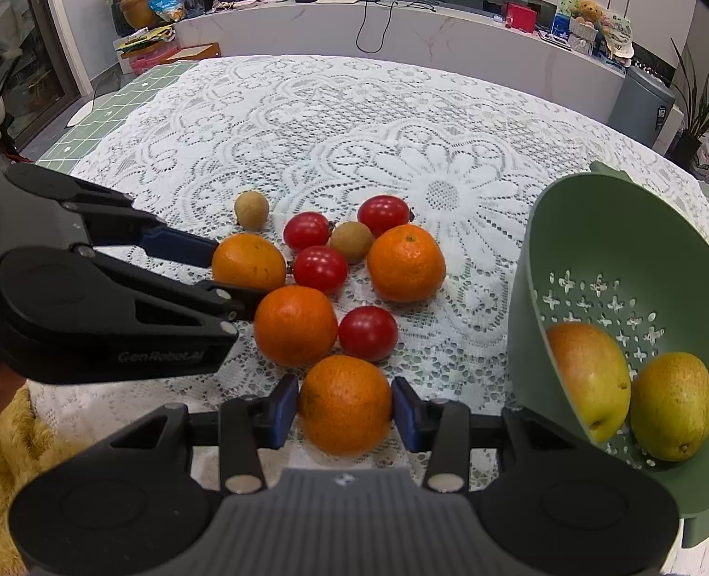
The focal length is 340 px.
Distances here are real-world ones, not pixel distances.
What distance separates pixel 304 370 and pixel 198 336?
8.9 cm

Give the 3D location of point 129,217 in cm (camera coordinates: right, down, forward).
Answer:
(-11.1, -3.6, 14.2)

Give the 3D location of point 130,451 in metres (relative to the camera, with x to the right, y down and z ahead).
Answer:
(-0.047, 0.034, 0.055)

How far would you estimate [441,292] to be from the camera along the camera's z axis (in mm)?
213

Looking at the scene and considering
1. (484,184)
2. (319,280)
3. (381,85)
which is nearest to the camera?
(319,280)

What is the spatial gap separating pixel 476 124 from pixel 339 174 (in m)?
0.181

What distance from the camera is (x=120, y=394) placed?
17.3 cm

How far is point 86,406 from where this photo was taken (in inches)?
6.53

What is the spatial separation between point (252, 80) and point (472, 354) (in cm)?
45.1

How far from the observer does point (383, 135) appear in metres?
0.313

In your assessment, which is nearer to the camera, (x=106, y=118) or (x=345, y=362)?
(x=345, y=362)

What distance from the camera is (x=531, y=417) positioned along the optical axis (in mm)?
81

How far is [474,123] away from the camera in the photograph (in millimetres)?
336

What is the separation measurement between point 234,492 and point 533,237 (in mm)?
169

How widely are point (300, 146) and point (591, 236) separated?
258 mm

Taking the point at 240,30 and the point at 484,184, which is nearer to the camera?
the point at 484,184

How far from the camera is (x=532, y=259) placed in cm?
17.9

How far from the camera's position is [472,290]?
21.5 cm

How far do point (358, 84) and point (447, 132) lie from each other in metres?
0.149

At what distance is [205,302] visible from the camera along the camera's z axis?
0.125m

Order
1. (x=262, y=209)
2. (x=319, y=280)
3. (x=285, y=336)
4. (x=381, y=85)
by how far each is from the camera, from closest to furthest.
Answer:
(x=285, y=336) < (x=319, y=280) < (x=262, y=209) < (x=381, y=85)

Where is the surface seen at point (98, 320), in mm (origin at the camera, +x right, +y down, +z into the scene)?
(-69, 8, 73)

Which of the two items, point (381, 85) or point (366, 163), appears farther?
point (381, 85)
